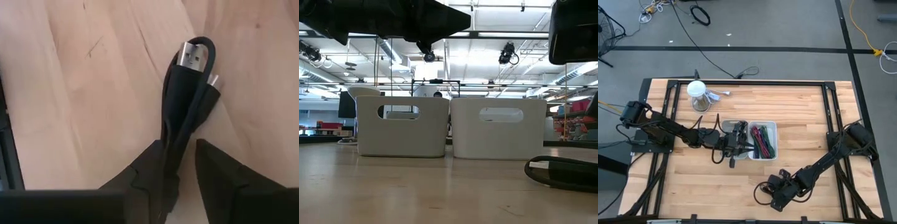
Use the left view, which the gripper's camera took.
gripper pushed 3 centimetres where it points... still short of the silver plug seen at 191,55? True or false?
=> False
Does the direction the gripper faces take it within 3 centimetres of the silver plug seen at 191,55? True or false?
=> False
